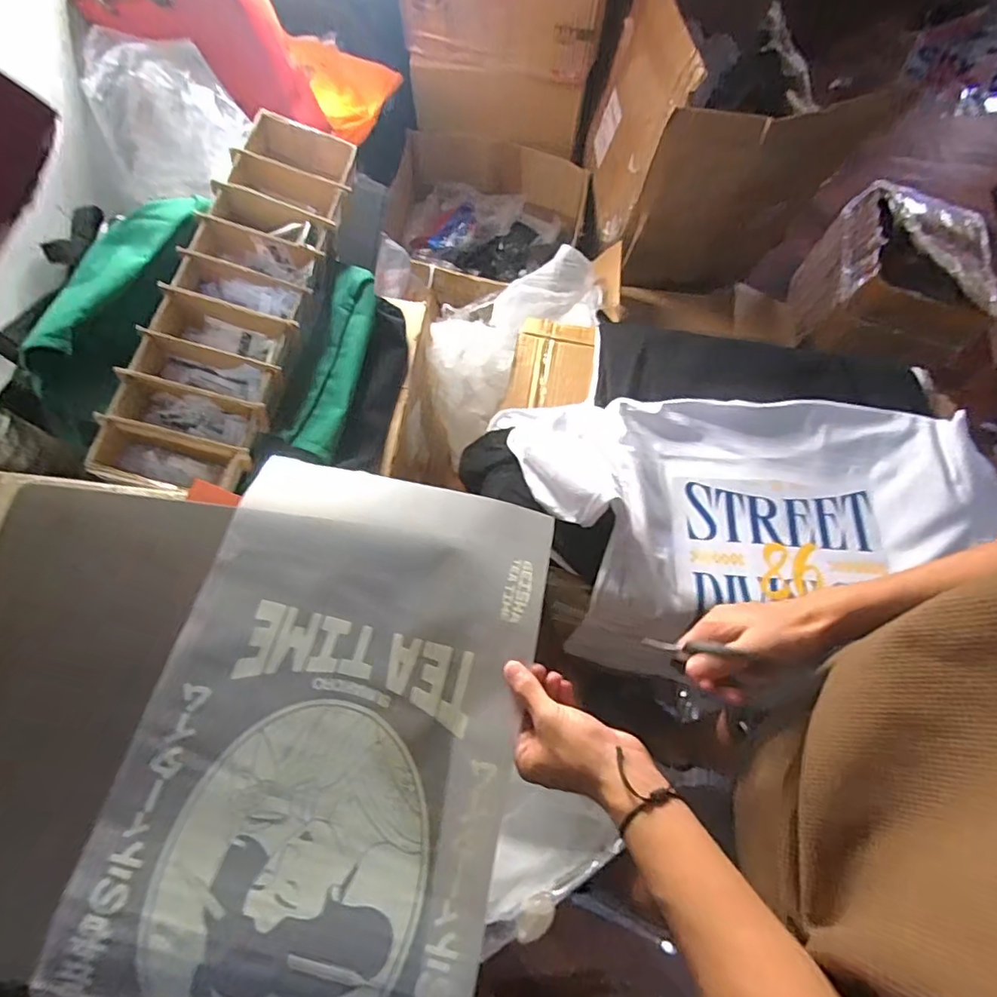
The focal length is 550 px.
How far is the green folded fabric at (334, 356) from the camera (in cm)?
83.1
